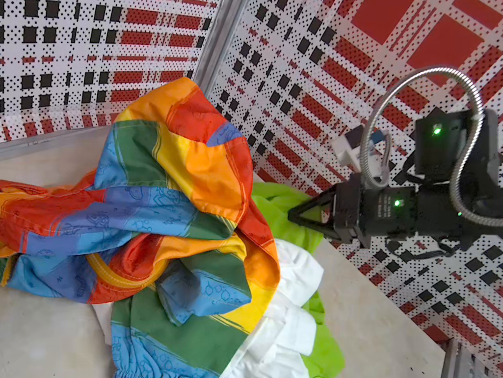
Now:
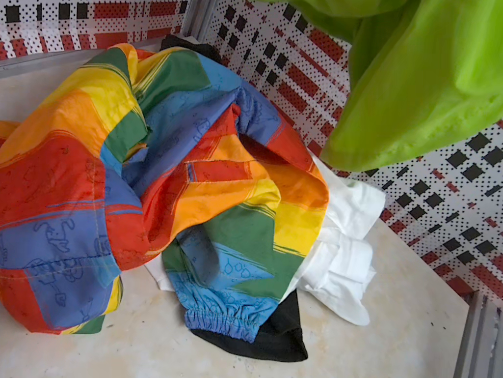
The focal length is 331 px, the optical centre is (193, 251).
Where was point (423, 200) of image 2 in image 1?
[397, 256]
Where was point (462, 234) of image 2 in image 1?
[433, 286]
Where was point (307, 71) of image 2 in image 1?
[291, 144]
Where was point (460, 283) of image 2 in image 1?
[436, 331]
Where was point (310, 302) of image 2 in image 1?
hidden
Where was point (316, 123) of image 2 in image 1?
[301, 187]
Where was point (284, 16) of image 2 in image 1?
[270, 101]
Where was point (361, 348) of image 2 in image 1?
out of view
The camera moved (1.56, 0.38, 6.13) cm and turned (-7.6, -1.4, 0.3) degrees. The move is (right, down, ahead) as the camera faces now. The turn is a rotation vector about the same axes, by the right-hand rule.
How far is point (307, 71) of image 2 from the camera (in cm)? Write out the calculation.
Same point in image 1: (291, 144)
Lens distortion: small, but non-square pixels can throw off triangulation
Depth by eye ≈ 61.1 cm
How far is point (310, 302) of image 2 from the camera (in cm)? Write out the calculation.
Same point in image 1: hidden, so can't triangulate
Depth by eye ≈ 44.8 cm
